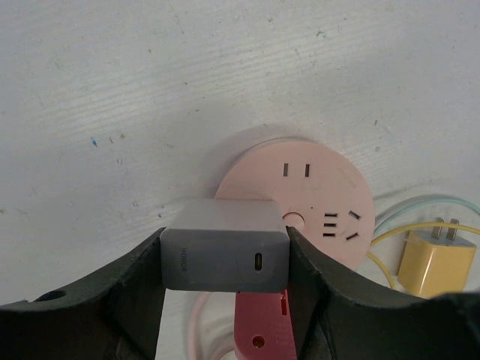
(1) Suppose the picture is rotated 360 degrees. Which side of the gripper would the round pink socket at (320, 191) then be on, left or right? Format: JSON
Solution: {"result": "right"}
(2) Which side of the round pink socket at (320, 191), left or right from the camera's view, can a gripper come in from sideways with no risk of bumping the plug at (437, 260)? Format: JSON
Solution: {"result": "left"}
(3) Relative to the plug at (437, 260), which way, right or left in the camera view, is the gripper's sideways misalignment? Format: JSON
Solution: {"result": "left"}
